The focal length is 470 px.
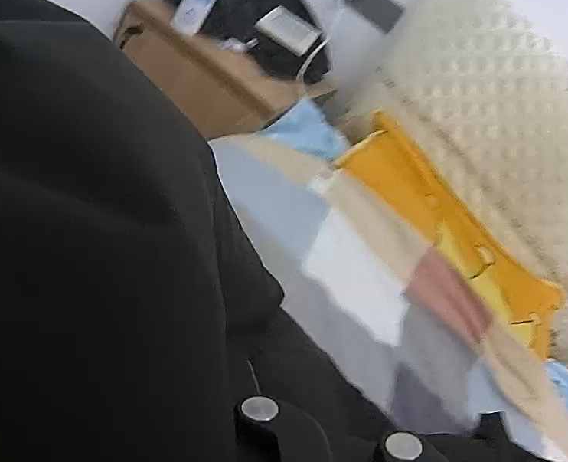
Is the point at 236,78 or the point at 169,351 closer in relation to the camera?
the point at 169,351

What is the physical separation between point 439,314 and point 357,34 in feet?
2.57

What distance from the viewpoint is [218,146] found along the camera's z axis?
2.418ft

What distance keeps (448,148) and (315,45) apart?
41.9cm

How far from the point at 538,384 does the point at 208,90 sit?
35.17 inches

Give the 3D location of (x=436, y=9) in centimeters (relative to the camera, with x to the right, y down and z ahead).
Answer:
(39.2, -49.9, 99.3)

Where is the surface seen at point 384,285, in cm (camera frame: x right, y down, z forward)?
(15.9, 8.4, 72.1)

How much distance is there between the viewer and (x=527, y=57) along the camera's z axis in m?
0.95

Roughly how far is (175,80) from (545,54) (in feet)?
2.84

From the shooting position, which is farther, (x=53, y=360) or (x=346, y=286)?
(x=346, y=286)

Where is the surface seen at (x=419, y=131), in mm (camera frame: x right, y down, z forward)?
(328, -223, 1069)

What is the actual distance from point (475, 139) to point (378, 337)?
632 millimetres

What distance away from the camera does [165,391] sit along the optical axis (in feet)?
0.22

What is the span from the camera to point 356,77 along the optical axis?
1.23 m

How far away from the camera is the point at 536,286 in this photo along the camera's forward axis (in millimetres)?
984

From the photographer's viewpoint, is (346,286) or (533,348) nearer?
(346,286)

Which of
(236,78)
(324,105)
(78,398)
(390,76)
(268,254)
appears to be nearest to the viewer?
(78,398)

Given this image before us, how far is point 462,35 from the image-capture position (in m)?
0.99

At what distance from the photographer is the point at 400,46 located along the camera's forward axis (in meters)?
1.05

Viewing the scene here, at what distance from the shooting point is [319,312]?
1.920 ft

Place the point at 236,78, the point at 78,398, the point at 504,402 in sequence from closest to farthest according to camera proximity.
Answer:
the point at 78,398
the point at 504,402
the point at 236,78

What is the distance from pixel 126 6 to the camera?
90.9 centimetres

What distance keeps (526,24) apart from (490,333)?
26.99 inches
